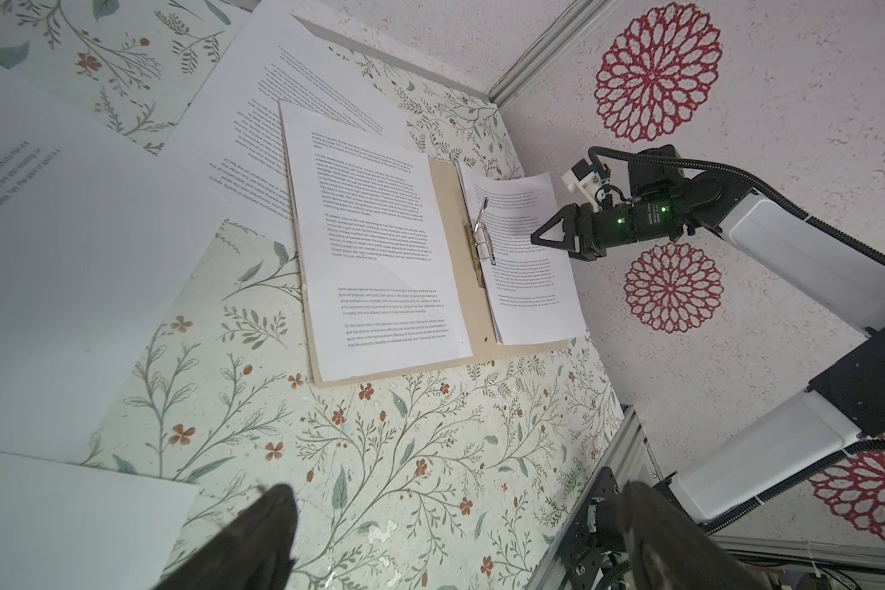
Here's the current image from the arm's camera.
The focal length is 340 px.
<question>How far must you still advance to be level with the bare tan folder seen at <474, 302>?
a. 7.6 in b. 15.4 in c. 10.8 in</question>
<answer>b</answer>
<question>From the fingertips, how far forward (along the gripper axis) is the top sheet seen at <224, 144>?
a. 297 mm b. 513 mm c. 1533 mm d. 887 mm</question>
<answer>a</answer>
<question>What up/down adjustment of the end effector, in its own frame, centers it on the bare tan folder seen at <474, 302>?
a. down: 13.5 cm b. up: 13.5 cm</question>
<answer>a</answer>
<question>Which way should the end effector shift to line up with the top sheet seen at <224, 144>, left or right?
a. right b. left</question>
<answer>b</answer>
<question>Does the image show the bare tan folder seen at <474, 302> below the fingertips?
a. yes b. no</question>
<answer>b</answer>
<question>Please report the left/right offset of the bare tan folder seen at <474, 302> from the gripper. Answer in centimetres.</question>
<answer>Right: 1.9 cm.</answer>
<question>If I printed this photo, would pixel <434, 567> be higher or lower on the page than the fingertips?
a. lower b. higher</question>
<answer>a</answer>
